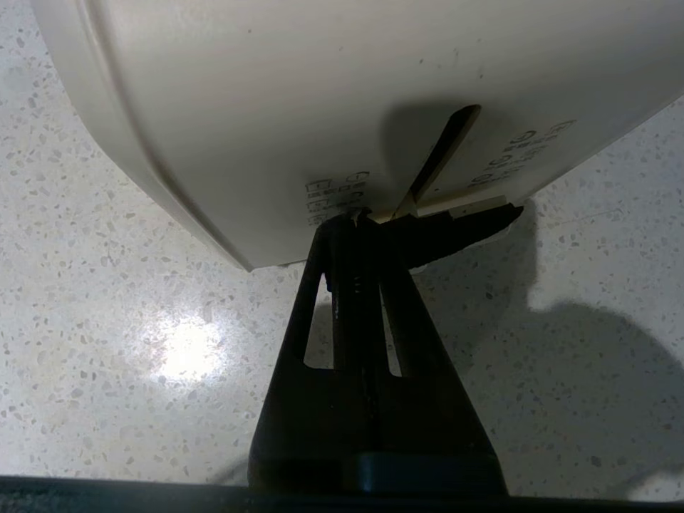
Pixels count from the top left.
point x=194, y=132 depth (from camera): 0.07 meters
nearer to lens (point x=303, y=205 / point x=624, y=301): point x=303, y=205
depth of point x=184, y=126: 0.07 meters
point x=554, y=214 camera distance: 0.23 meters
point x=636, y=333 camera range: 0.23 meters
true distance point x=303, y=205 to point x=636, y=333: 0.21 meters
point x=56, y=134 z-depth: 0.22 meters
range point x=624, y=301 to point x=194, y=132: 0.24 meters
